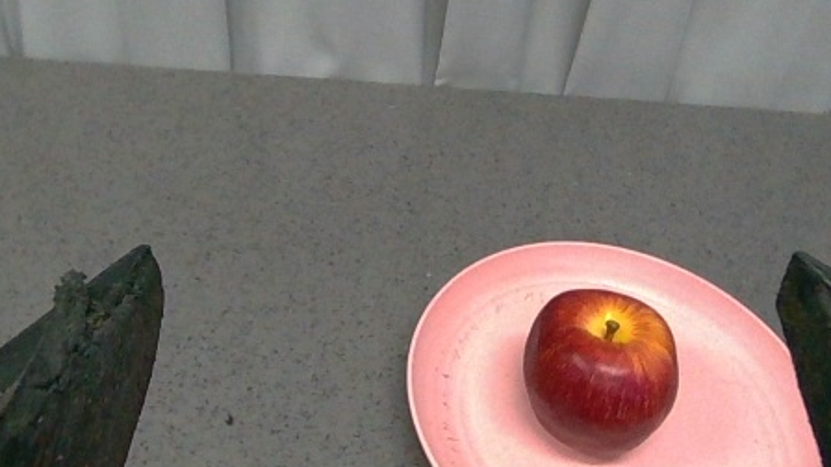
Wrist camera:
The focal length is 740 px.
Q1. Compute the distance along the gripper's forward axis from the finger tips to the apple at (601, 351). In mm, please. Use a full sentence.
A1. The approach-axis offset between the TCP and the apple at (601, 351) is 182 millimetres.

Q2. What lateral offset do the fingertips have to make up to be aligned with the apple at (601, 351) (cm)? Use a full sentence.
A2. Seen from the wrist camera, the apple at (601, 351) is offset from the fingertips by 9.1 centimetres right.

